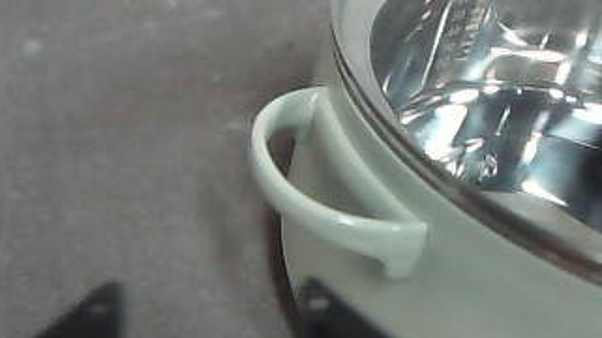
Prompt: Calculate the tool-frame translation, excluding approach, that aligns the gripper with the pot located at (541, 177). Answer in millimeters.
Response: You'd move 166 millimeters to the right and 98 millimeters down.

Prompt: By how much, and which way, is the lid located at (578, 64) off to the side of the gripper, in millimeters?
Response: It's 175 millimeters to the right.

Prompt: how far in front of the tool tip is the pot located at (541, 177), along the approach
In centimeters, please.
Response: 28.0 centimeters ahead.

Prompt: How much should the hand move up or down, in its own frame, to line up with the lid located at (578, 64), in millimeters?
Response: It's 39 millimeters down.

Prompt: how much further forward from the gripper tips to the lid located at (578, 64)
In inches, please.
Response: 11.0 inches.

